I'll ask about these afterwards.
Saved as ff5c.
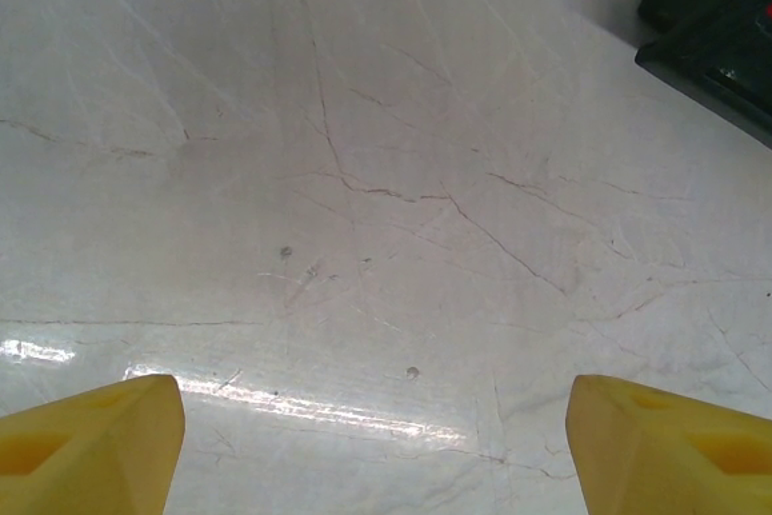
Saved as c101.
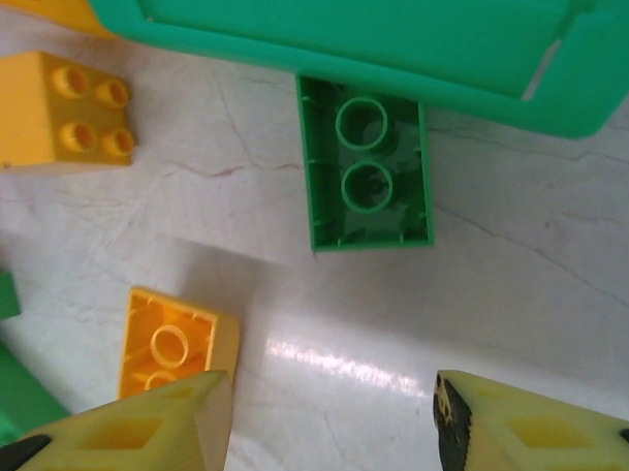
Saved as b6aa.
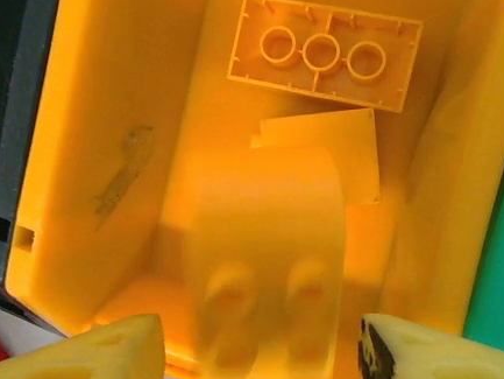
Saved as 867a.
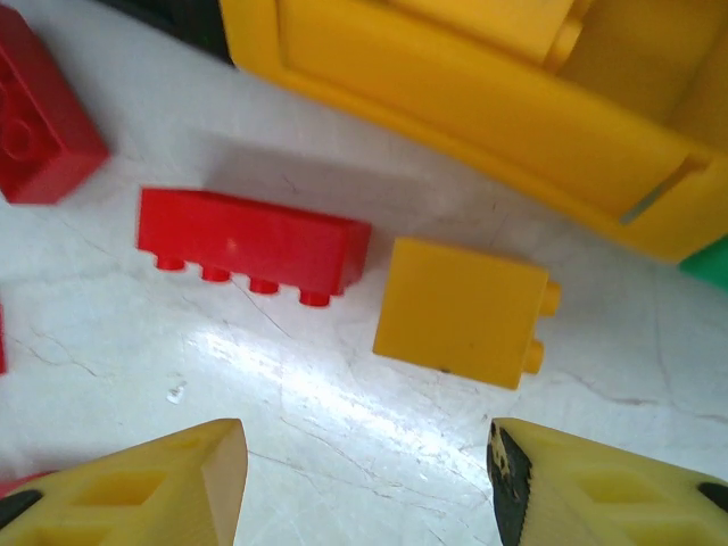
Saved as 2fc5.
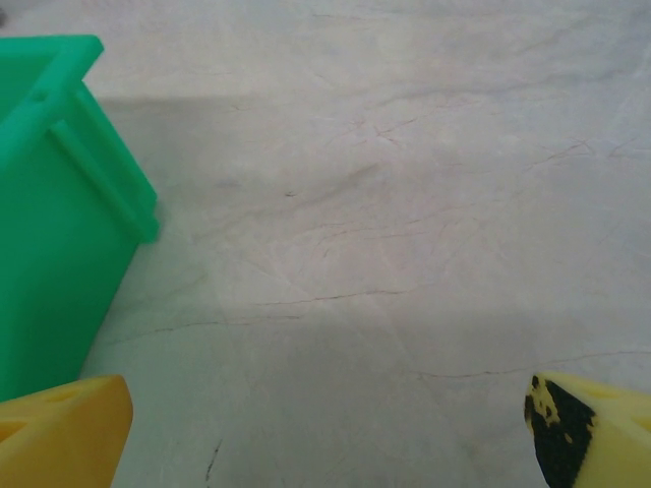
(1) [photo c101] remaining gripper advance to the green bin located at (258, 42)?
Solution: 4cm
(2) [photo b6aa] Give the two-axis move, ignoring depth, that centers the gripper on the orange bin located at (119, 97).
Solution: left: 4cm, up: 3cm
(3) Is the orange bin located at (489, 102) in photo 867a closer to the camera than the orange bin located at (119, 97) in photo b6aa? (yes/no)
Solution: yes
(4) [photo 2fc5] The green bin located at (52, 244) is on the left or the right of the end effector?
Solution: left
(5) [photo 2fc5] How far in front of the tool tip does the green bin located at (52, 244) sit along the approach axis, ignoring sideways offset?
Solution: 5cm
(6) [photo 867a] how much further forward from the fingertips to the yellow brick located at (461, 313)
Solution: 3cm
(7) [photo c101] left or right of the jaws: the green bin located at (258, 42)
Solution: left
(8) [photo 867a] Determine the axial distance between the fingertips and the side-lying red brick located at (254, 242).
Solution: 5cm
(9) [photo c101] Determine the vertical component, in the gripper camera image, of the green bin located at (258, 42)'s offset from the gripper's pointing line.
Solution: up: 7cm
